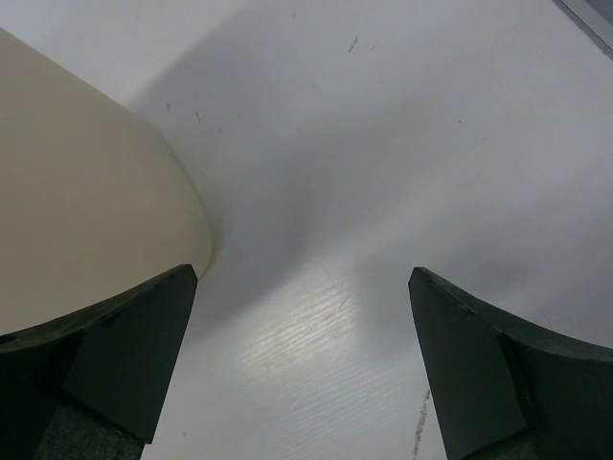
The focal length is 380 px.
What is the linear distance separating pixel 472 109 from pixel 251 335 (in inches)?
9.02

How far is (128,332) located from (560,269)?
0.783 ft

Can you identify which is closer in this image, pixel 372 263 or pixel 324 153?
pixel 372 263

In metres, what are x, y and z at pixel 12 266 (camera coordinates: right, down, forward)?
(-0.122, 0.016, 0.149)

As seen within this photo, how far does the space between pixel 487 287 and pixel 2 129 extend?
0.266 meters

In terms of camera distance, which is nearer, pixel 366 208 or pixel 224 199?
pixel 366 208

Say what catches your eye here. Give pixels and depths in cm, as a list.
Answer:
- bin wall [77, 172]: 18.1 cm

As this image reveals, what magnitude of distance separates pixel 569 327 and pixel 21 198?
0.290 metres

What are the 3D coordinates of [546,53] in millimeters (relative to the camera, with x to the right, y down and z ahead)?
(156, -117, 251)

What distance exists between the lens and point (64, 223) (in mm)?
169

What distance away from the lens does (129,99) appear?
36.1 centimetres

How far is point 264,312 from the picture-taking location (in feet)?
0.933

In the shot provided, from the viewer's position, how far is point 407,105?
0.902 feet

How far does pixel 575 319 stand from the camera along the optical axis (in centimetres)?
22.3

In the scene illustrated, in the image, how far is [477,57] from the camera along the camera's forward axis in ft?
0.867

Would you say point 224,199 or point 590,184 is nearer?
point 590,184

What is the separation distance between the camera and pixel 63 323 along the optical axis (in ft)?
0.292

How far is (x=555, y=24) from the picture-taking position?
0.252m
